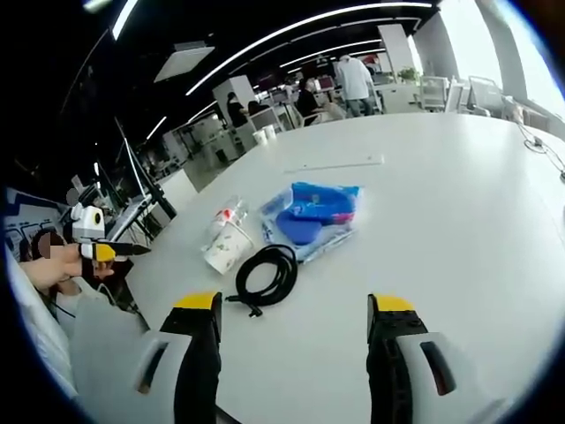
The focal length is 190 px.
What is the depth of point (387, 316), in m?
0.074
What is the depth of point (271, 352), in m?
0.183
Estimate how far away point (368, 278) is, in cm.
22.1
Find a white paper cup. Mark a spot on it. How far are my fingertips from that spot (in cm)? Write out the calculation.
Where the fingertips would meet: pixel (307, 290), depth ≈ 12.8 cm
White paper cup: pixel (232, 242), depth ≈ 30.8 cm
Ahead = object depth - fingertip depth = 30.8 - 12.8 = 18.0 cm
Right of the fingertips ≈ -11.4 cm
Down from the fingertips ≈ -0.7 cm
Distance = √(ahead² + right² + down²) = √(18.0² + (-11.4)² + (-0.7)²) = 21.3 cm
